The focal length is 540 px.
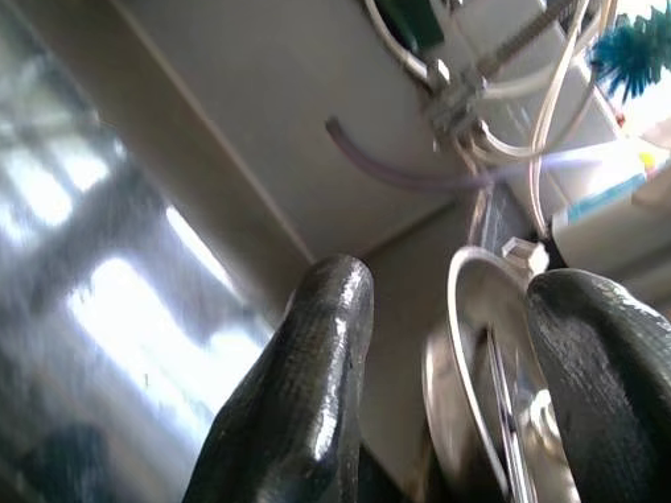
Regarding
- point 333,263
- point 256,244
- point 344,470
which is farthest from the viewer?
point 256,244

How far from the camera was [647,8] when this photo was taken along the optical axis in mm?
376

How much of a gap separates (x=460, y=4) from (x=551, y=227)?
228 millimetres

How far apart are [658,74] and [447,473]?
1.188 feet

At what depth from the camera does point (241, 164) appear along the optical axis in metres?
0.60

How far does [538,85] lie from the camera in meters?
0.48

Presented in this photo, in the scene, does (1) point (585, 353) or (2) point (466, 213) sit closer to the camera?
(1) point (585, 353)

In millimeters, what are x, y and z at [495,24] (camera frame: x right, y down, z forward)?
(154, -218, 503)

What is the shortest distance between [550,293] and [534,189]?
455 millimetres

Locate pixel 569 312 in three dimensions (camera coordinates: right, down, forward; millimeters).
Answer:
(35, 9, 78)

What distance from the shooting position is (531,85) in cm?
48.9

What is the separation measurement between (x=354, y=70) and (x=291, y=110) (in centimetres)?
8.1

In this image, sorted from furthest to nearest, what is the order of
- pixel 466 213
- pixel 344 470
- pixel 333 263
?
1. pixel 466 213
2. pixel 333 263
3. pixel 344 470

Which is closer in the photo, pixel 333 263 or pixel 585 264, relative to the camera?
pixel 333 263

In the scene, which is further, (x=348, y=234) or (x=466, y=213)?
(x=348, y=234)

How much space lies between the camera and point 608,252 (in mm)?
450

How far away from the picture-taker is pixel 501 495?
0.15 metres

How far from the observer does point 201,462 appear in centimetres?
6.1

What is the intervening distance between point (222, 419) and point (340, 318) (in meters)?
0.02

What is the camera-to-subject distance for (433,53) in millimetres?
514

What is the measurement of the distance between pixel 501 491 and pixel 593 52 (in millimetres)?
380

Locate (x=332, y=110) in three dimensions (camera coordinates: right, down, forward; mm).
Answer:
(-3, -143, 544)

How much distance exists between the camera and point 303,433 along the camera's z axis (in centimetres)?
5.7
